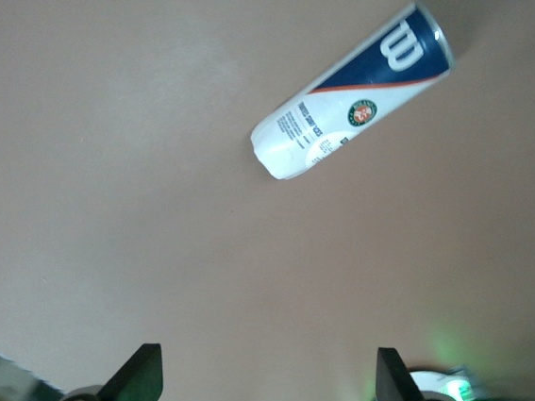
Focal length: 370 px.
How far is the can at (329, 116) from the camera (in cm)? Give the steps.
Real size ≈ 20.6 cm
Edges: (266, 166), (440, 30)
Size in pixels = √((440 − 266)² + (166 − 30)²) = 221 px
Depth = focal length × real size / size in pixels = 370 × 20.6 / 221 = 34.5 cm
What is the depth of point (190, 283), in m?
0.593
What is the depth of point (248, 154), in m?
0.464
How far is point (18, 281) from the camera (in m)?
0.619
